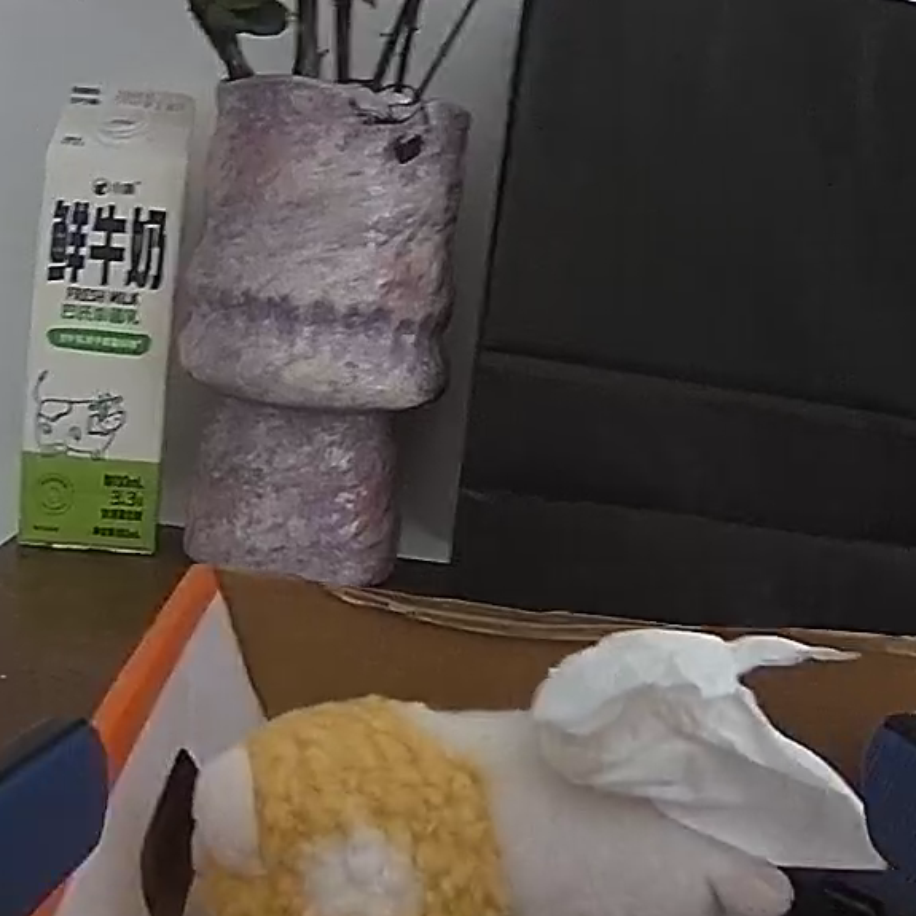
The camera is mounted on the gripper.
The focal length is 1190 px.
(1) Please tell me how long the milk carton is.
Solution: 9 inches.
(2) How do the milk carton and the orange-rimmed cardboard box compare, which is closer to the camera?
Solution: The orange-rimmed cardboard box.
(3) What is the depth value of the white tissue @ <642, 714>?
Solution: 9 inches.
